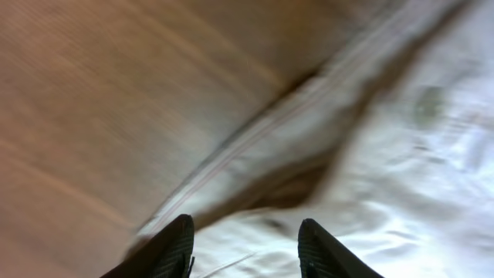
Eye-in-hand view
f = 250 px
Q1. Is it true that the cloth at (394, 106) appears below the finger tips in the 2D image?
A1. No.

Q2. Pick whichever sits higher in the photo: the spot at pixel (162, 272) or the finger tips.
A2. The finger tips are higher in the photo.

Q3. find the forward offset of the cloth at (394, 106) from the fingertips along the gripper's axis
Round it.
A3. Close to 2 in.

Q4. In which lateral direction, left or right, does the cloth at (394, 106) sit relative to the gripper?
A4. Should be right.

